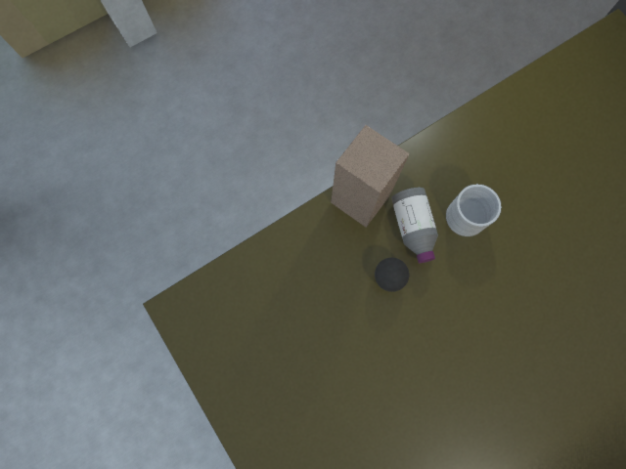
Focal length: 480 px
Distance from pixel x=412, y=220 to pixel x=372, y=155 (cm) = 16.9 cm
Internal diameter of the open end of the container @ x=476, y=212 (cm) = 6.7 cm
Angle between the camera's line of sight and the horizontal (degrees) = 75°
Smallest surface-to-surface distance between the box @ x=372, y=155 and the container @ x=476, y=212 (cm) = 10.8 cm
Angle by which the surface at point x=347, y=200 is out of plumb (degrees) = 0°
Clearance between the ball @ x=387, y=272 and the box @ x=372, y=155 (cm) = 7.1 cm
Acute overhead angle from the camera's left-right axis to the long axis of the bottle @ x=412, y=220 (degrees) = 78°
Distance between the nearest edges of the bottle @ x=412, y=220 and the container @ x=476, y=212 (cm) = 3.4 cm
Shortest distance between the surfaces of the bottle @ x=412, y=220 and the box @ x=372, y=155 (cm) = 0.7 cm
